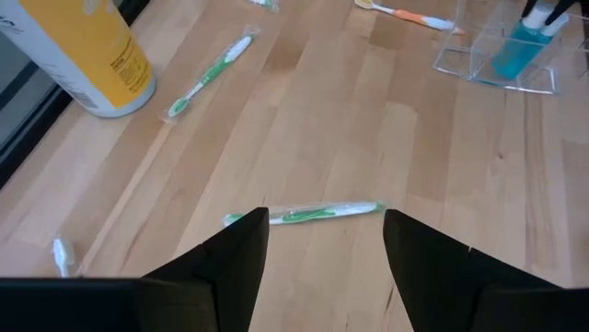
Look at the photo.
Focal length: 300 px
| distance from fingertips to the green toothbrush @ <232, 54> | 16.0 in |
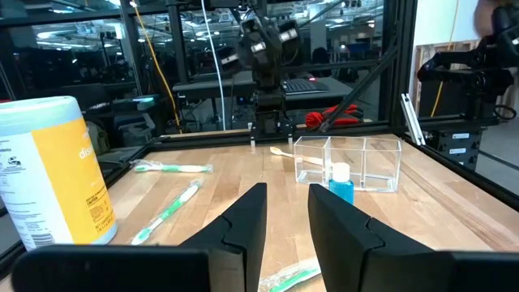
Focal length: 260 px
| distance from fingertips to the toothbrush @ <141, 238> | 13.6 in |
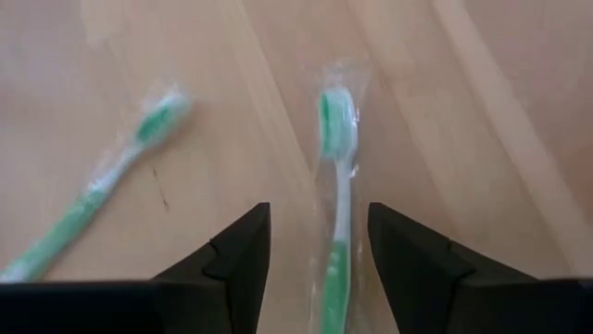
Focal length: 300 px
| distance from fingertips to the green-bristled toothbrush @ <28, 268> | 6.3 in |
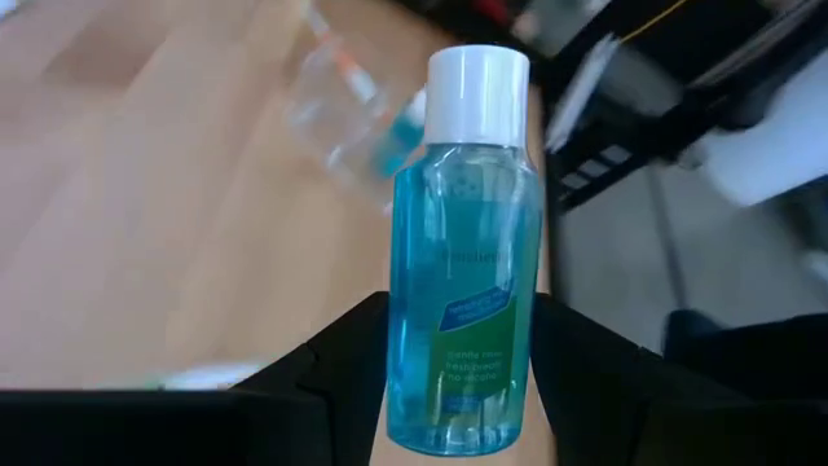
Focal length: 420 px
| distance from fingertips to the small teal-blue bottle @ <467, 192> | 1.4 in |
